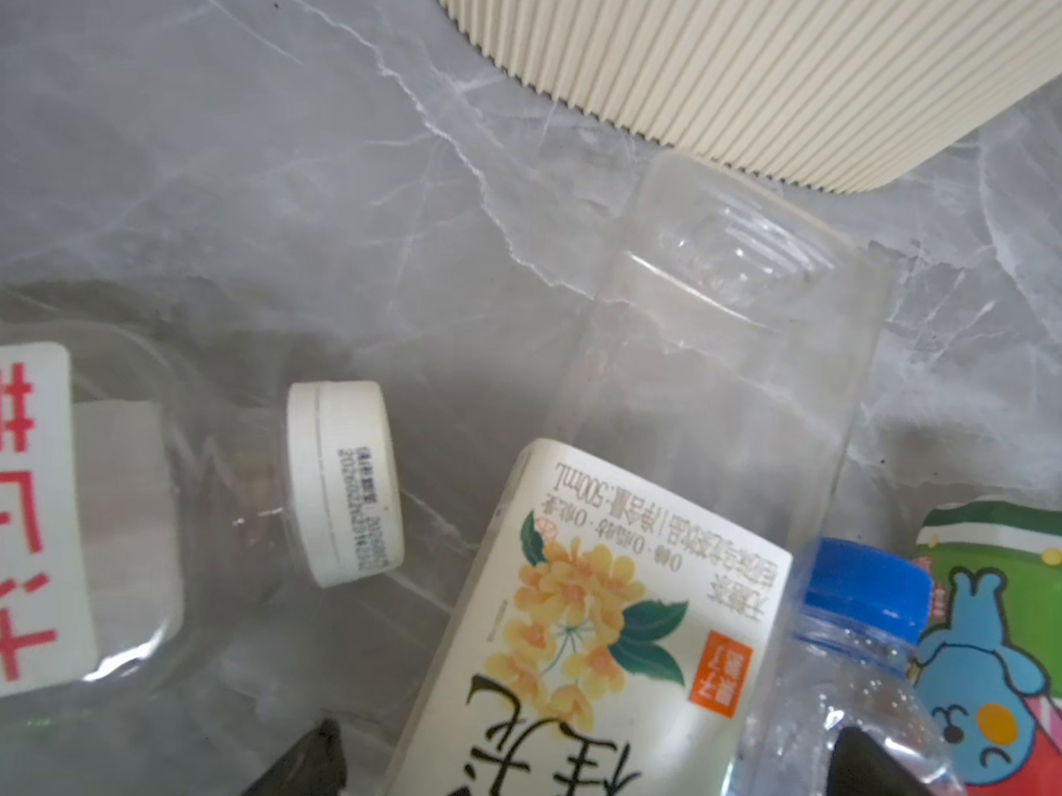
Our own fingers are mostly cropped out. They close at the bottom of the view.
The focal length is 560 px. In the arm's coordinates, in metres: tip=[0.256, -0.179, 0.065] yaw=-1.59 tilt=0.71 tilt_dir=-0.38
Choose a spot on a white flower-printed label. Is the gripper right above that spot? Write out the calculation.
White flower-printed label: pixel (599, 614)
Spot straight below the gripper: (578, 758)
Gap right in the image ≈ 0.004 m
Gap up in the image ≈ 0.023 m
Image right, in the arm's axes = (cos(yaw), sin(yaw)) = (cos(-1.59), sin(-1.59)) = (-0.019, -1.000)
Image up, in the arm's axes = (-sin(yaw), cos(yaw)) = (1.000, -0.019)
Move = gap right · image right + gap up · image up = 0.004 · (-0.019, -1.000) + 0.023 · (1.000, -0.019) = (0.023, -0.004) m
Target = tip + move = (0.256, -0.179) + (0.023, -0.004) = (0.279, -0.183) m
Distance to move = √(0.023² + (-0.004)²) = 0.023 m
Lined up (within 0.02 m)? 0.023 ≥ 0.02, so no
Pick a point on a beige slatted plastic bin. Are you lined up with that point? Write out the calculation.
Beige slatted plastic bin: pixel (823, 66)
Spot straight below the gripper: (578, 758)
Gap right in the image ≈ 0.065 m
Gap up in the image ≈ 0.149 m
Image right, in the arm's axes = (cos(yaw), sin(yaw)) = (cos(-1.59), sin(-1.59)) = (-0.019, -1.000)
Image up, in the arm's axes = (-sin(yaw), cos(yaw)) = (1.000, -0.019)
Move = gap right · image right + gap up · image up = 0.065 · (-0.019, -1.000) + 0.149 · (1.000, -0.019) = (0.148, -0.068) m
Target = tip + move = (0.256, -0.179) + (0.148, -0.068) = (0.404, -0.247) m
Distance to move = √(0.148² + (-0.068)²) = 0.163 m
Lined up (within 0.02 m)? 0.163 ≥ 0.02, so no
